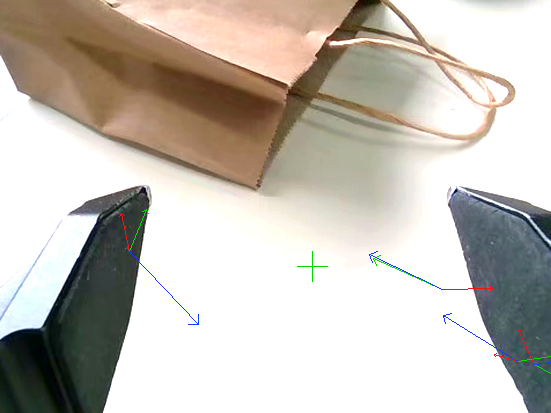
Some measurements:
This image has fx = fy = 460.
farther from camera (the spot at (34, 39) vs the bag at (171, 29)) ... the spot at (34, 39)
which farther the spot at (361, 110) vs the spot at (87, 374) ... the spot at (361, 110)
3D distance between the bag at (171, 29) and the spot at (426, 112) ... 14.7cm
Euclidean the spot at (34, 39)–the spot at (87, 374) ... 19.0cm
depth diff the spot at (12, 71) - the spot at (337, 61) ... -4.6cm
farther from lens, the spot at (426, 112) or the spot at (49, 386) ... the spot at (426, 112)
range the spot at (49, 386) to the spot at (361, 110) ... 21.6cm
